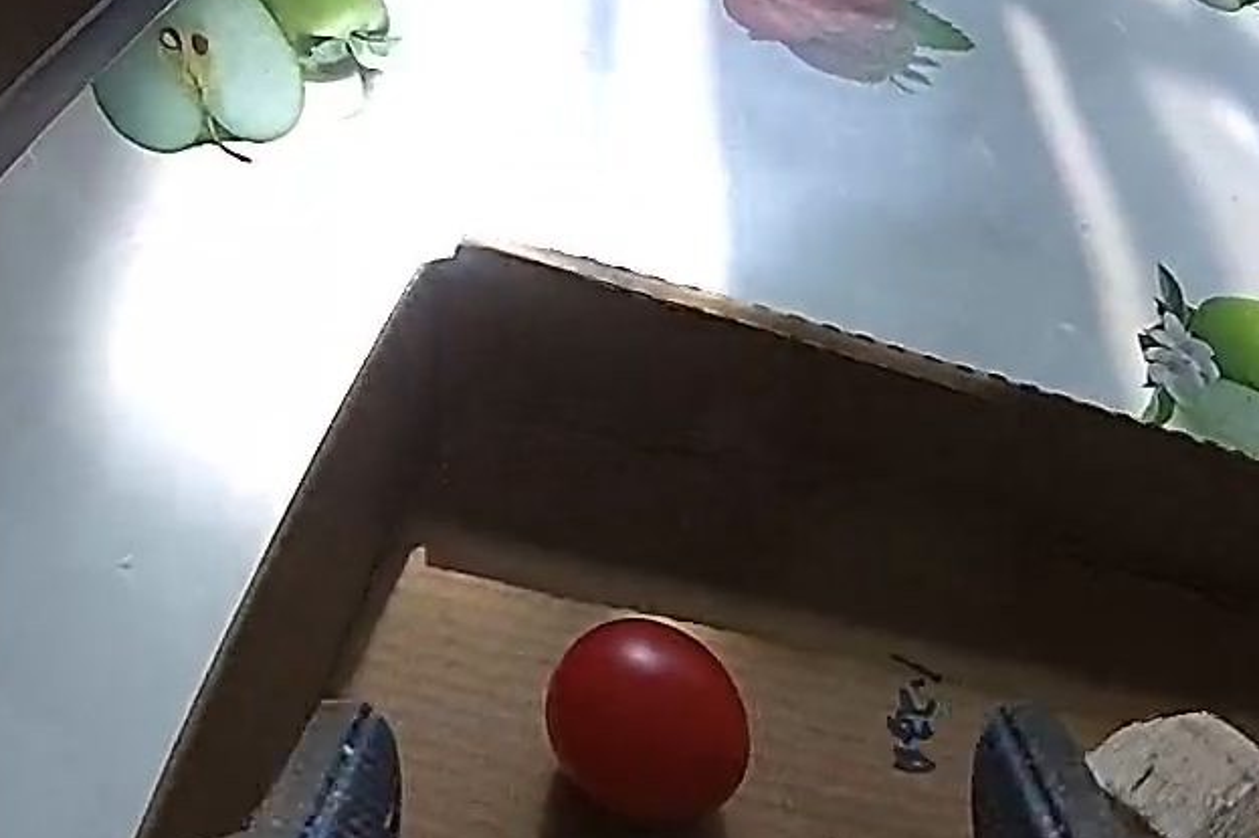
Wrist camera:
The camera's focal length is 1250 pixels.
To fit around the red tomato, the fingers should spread 3 cm.
